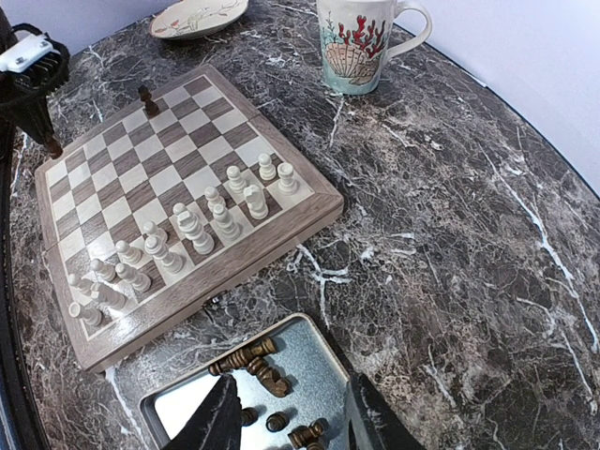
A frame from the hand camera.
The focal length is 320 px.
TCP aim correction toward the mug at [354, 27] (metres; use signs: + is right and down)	[0.07, -0.15]
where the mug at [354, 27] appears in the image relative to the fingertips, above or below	above
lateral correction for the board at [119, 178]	left
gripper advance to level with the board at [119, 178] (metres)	0.25
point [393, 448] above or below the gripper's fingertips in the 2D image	below
